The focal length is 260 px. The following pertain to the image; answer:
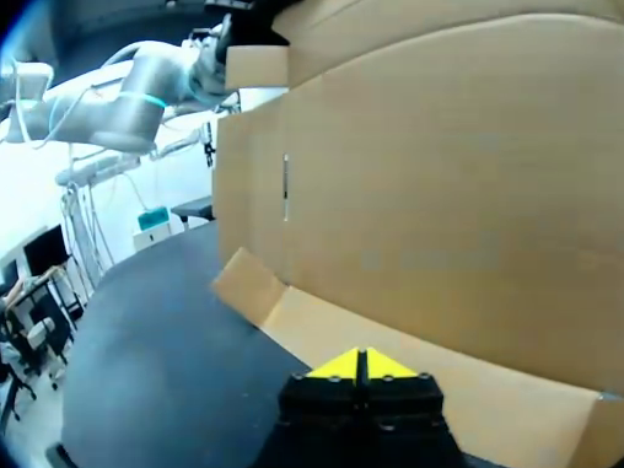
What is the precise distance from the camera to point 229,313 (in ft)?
0.638

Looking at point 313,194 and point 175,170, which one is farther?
point 175,170

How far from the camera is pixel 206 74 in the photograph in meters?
0.270

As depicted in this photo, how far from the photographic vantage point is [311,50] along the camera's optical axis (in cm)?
13.5

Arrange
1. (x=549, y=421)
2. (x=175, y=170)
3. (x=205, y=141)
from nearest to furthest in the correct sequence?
(x=549, y=421), (x=205, y=141), (x=175, y=170)

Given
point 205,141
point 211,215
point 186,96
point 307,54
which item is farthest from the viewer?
point 205,141

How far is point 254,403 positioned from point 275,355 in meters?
0.036

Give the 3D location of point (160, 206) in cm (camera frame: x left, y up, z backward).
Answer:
(161.5, 30.3, -236.9)

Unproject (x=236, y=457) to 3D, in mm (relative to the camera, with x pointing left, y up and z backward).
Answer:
(38, -91, -74)

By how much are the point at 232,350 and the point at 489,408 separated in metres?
0.147

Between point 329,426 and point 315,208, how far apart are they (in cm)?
11.3

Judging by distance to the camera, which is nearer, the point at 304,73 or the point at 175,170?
the point at 304,73

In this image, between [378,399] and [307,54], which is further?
[307,54]

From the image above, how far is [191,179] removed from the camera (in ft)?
8.446

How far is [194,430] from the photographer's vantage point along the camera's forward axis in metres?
0.089

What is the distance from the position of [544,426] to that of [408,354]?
7.7cm

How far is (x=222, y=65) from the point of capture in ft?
0.805

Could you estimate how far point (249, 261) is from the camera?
0.610 feet

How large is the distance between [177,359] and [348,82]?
19.6 cm

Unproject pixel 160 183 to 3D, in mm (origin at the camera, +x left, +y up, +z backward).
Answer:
(1645, 550, -2380)

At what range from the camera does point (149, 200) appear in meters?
2.344

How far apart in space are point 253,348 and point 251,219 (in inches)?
3.97

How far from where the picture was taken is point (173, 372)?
0.131 metres
